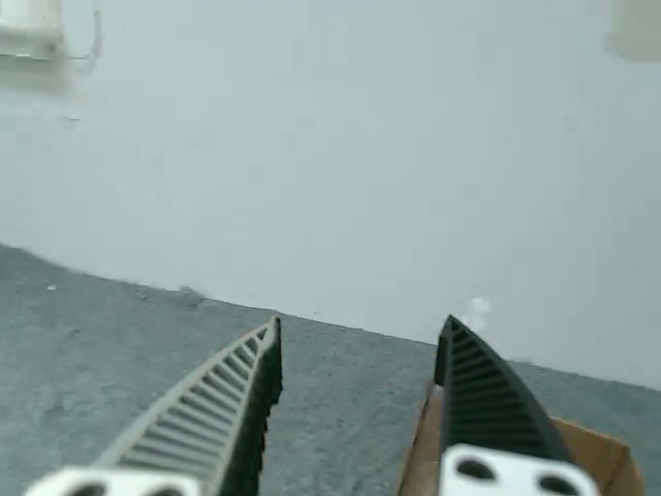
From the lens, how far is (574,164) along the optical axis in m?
0.48

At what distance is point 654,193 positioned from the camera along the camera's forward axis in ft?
1.54

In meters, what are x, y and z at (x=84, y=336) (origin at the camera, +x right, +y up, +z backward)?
(-0.249, -0.087, -0.478)

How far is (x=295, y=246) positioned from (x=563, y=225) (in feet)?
1.01

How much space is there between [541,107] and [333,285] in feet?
1.01

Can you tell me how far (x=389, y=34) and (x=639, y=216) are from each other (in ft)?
1.04

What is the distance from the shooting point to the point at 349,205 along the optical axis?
1.813 ft

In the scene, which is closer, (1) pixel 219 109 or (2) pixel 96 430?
(2) pixel 96 430

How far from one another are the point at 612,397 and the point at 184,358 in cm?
47.7

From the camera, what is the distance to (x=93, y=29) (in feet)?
1.67

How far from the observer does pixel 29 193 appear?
0.62m

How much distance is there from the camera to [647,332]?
1.739 feet

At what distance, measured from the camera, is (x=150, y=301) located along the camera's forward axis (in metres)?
0.56

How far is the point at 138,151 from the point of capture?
1.860ft

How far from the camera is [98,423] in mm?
380

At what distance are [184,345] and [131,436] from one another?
1.420ft

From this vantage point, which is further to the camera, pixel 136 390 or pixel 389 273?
pixel 389 273

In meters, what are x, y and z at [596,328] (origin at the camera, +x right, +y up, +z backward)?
(0.311, -0.089, -0.542)

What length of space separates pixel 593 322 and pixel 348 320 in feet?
0.94

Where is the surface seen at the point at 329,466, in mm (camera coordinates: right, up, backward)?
(1, -175, -379)

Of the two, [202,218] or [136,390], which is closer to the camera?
[136,390]
